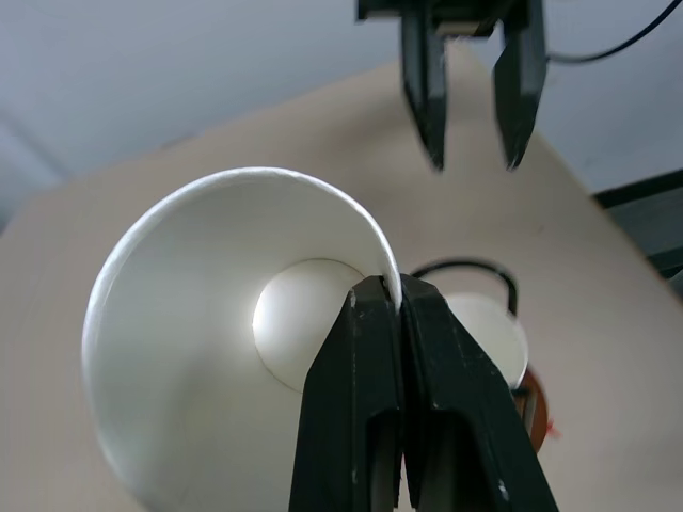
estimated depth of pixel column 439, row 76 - 17 centimeters
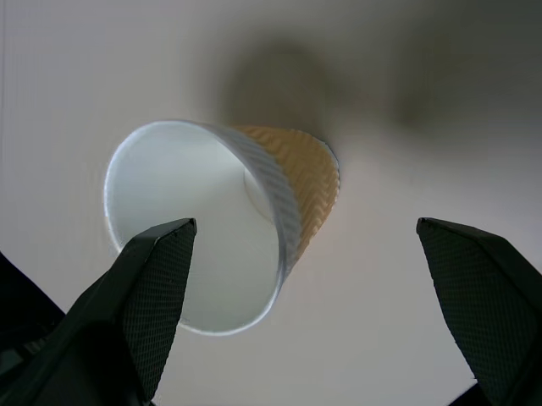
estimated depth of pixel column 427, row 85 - 14 centimeters
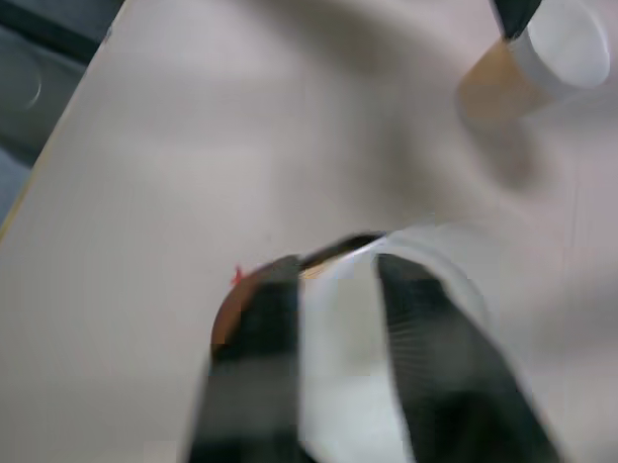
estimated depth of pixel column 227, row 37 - 28 centimeters
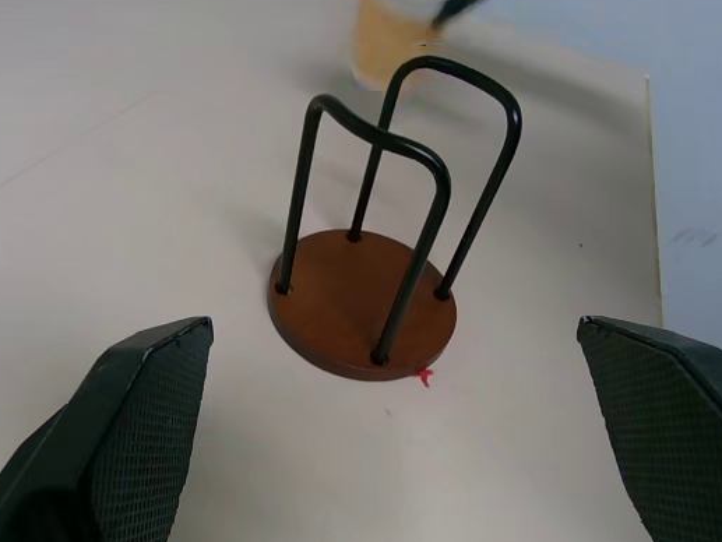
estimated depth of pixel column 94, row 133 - 35 centimeters
